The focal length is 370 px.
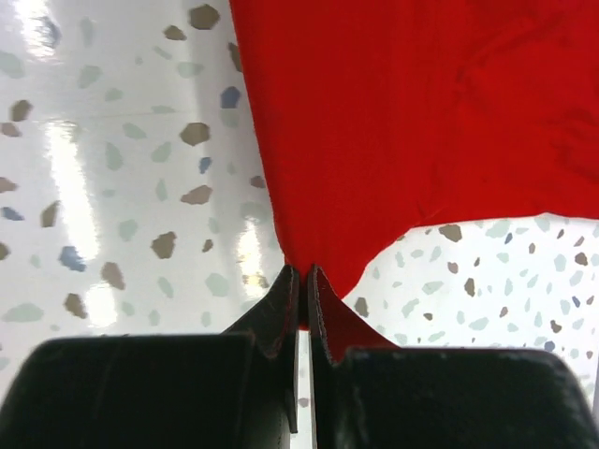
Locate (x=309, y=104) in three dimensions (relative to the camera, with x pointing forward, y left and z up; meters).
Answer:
(0.242, -0.002, 0.083)

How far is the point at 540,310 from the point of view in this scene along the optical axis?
36.7cm

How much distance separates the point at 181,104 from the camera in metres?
0.234

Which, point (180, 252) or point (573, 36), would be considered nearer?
point (180, 252)

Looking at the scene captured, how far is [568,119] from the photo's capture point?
30.7cm

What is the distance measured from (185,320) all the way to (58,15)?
0.203m

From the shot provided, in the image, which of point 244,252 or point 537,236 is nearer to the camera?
point 244,252

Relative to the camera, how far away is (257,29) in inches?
8.85

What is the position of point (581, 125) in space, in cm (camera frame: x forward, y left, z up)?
(31.2, -23.5, 9.0)

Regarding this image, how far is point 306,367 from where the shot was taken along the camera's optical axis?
30.2 centimetres

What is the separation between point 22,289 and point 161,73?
0.162m

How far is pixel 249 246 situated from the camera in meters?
0.267

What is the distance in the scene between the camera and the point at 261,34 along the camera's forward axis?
0.225 m

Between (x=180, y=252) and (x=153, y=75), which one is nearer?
(x=153, y=75)

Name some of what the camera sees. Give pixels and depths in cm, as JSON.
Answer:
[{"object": "red shirt", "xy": [421, 122], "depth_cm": 27.1}]

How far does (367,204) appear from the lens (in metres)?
0.272

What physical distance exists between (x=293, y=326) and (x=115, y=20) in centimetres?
22.2

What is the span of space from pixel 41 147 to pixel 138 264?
9.0 centimetres
